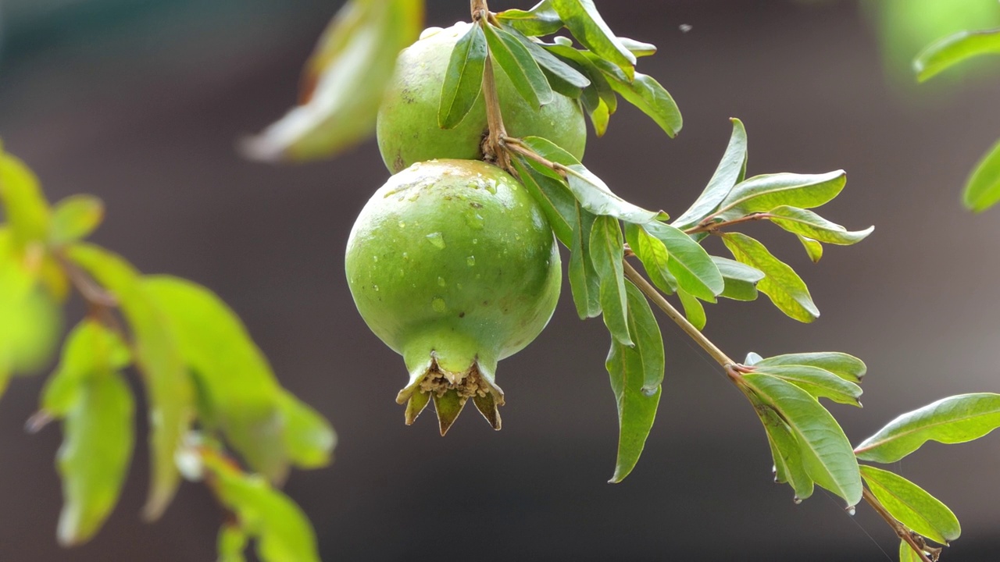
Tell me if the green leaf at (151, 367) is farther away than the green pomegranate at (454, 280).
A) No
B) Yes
A)

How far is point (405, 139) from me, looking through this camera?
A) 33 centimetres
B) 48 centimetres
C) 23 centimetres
B)

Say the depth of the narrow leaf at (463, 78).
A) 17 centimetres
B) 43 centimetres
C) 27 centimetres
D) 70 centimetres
B)

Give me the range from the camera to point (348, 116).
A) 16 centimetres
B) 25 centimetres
B)

